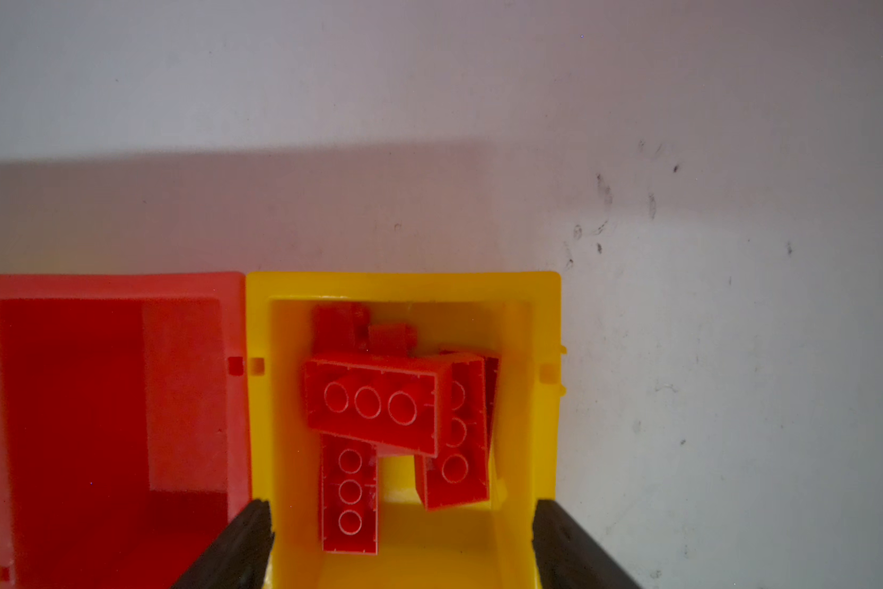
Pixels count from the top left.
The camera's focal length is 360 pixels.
Locate any heaped red legos with one point. If it isn't there, say "n/a". -> <376, 402>
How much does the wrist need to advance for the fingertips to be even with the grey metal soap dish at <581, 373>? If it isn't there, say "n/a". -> n/a
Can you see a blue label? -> No.
Where in the image do you see the yellow container, and how far from the camera (in mm)? If it isn't there, say "n/a". -> <404, 286>, 134 mm
